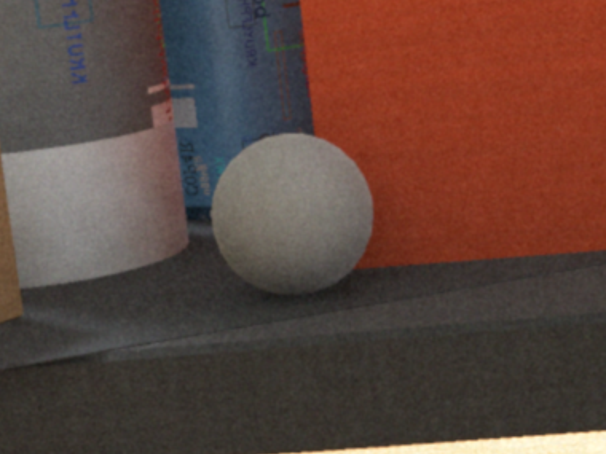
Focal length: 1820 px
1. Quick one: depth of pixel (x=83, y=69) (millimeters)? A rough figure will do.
That's 529 mm.
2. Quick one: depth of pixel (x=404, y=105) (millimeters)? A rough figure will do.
That's 499 mm.
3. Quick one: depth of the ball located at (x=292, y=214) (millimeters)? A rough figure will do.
That's 461 mm.
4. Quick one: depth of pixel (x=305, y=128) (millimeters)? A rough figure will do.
That's 609 mm.
